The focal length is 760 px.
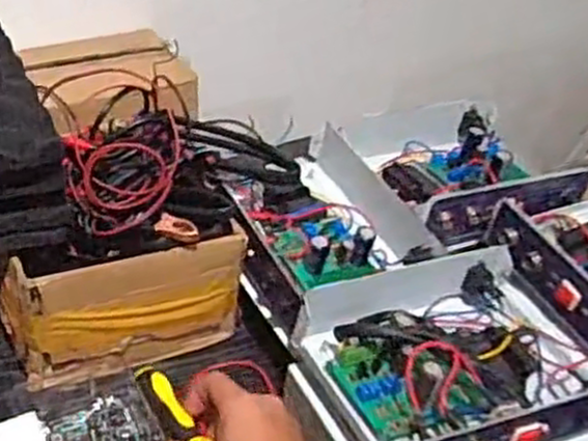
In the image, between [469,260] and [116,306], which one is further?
[469,260]

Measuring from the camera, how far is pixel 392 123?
3.226ft

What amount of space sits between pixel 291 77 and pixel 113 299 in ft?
5.24

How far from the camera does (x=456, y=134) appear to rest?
0.93m

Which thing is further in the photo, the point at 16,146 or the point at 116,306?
the point at 116,306

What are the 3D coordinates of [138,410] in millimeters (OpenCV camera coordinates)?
(-134, 162, 656)

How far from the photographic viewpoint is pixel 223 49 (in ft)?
6.80

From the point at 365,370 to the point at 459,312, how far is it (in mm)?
132

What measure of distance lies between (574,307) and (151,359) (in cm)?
35.6

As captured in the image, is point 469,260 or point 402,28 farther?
point 402,28

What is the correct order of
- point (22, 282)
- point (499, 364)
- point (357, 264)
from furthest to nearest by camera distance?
point (357, 264) → point (499, 364) → point (22, 282)

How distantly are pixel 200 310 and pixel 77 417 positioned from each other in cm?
14.2

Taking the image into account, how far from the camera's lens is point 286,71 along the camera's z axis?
2.15 metres

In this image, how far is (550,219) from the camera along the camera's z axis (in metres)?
0.79

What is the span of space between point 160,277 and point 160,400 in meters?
0.10

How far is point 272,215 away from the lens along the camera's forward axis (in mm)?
742

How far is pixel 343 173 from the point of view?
2.612ft

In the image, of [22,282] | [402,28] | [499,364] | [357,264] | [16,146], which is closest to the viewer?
[16,146]

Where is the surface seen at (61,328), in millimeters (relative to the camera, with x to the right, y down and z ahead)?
(-193, 91, 622)

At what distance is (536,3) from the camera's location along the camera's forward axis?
2163 mm

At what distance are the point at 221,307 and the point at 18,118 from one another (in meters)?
0.26

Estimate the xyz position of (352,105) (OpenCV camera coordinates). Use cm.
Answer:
(15.4, -33.9, 229.8)

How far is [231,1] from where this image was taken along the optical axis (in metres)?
1.89
